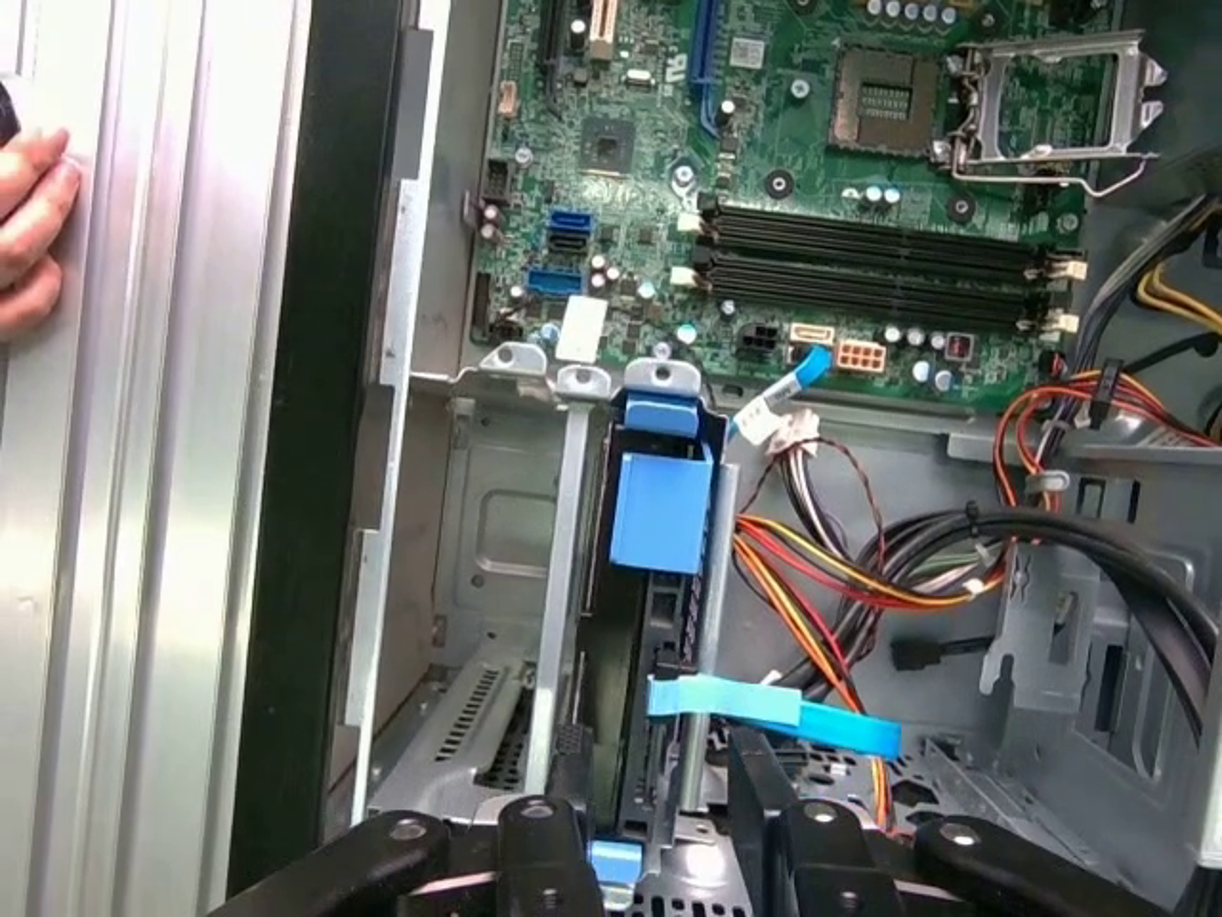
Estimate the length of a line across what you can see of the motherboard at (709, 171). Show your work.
Physical size ≈ 24.6 cm
Edges: (487, 149), (1084, 209)
Size in pixels = √((1084 - 487)² + (209 - 149)²) = 600 px
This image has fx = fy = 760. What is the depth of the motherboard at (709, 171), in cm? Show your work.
Distance from the camera = focal length · physical size / size in pixels = 760 · 24.6 / 600 = 31.2 cm
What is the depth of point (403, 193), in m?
0.162
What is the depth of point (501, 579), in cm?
33.4
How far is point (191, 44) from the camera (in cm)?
33.0
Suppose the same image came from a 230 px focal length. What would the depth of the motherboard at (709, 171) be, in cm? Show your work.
Distance from the camera = focal length · physical size / size in pixels = 230 · 24.6 / 600 = 9.4 cm
